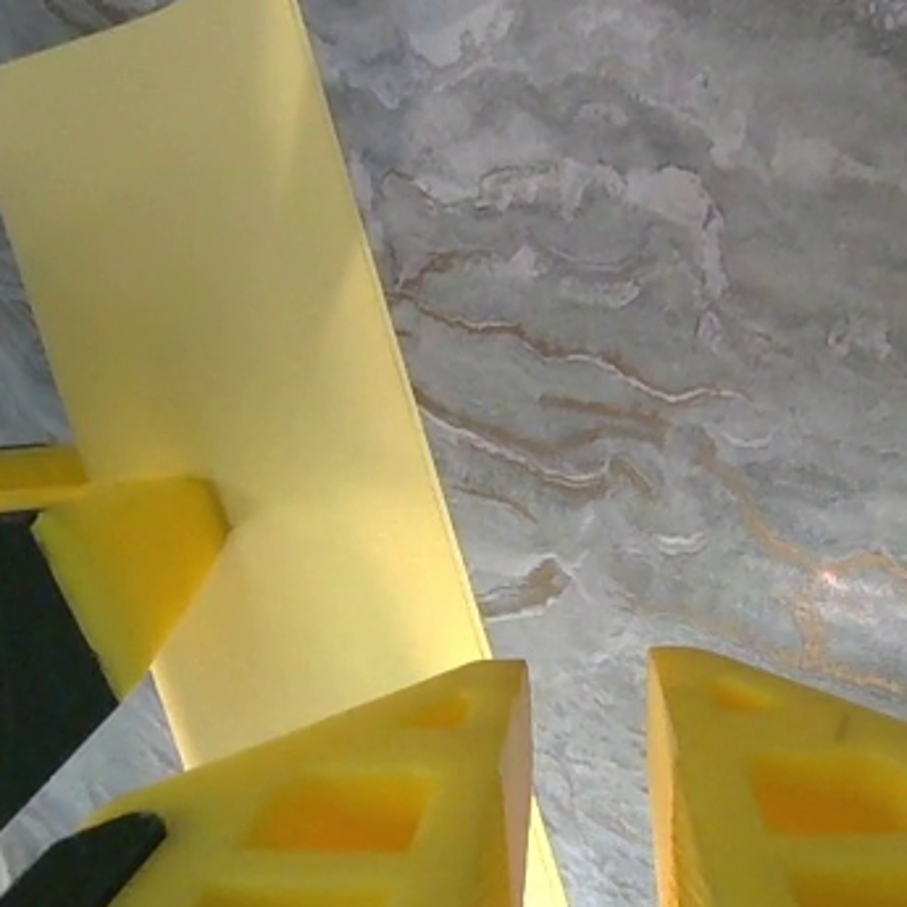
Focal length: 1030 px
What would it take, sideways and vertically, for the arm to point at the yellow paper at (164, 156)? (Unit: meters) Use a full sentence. Centering the claw on the yellow paper at (164, 156) means moving it 0.082 m to the left and 0.014 m up.
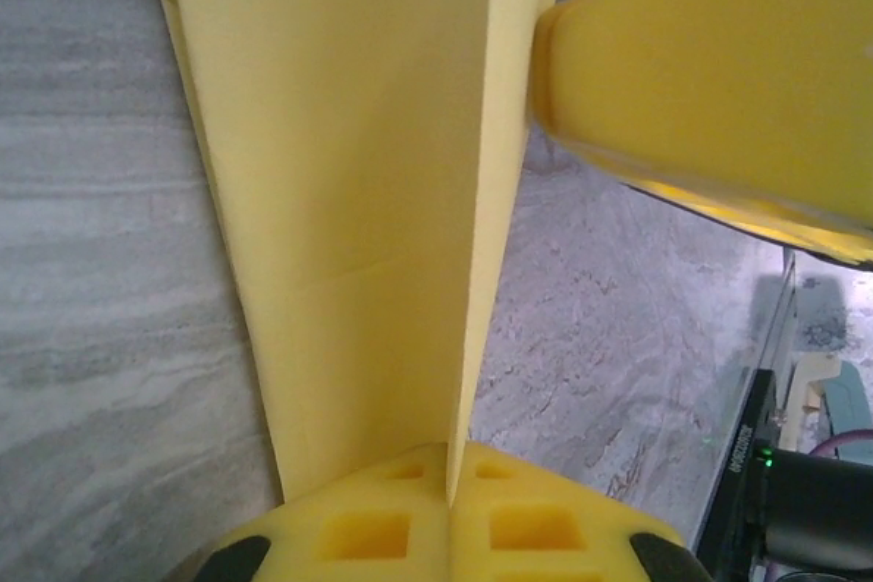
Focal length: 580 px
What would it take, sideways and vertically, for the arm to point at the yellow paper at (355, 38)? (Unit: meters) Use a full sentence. Centering the claw on the yellow paper at (355, 38) means moving it 0.011 m to the left and 0.066 m up.
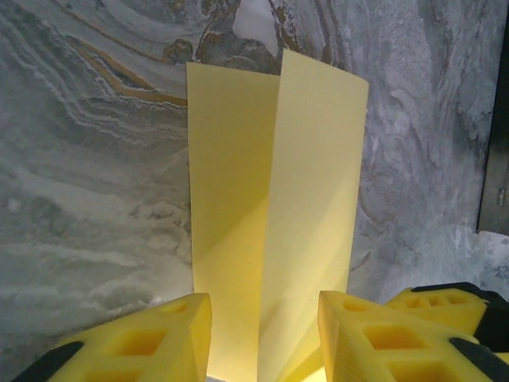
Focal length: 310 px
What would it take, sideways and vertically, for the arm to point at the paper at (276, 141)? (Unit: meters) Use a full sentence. Centering the claw on the paper at (276, 141) means moving it 0.004 m to the right and 0.045 m up.
